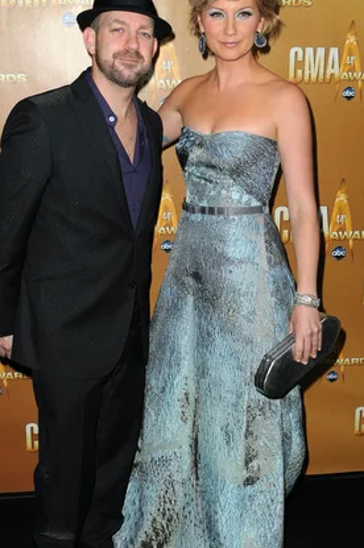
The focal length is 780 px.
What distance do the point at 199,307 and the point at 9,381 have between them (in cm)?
124

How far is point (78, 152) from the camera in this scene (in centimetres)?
248

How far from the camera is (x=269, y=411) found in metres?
2.73

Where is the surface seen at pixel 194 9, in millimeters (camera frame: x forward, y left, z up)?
(2681, -42, 898)

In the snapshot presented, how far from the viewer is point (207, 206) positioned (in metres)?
2.68

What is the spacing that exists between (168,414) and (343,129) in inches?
60.2

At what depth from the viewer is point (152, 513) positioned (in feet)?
9.66

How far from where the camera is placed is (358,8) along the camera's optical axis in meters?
3.40

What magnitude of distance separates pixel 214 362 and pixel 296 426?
0.41m

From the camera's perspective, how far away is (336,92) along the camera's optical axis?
136 inches

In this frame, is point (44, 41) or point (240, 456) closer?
point (240, 456)

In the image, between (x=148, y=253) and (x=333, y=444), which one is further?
(x=333, y=444)

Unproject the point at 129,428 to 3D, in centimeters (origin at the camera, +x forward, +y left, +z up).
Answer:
(292, 20, -59)

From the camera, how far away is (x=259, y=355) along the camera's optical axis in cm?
269

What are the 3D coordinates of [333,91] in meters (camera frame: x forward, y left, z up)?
(3.46, -0.66, 0.80)

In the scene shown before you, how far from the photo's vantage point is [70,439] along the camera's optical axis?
2.66 metres

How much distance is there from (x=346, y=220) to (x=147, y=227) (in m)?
1.26

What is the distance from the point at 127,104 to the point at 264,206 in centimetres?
58

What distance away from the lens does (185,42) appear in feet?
11.0

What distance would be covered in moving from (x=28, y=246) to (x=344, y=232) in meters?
1.62

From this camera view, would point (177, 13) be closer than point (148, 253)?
No
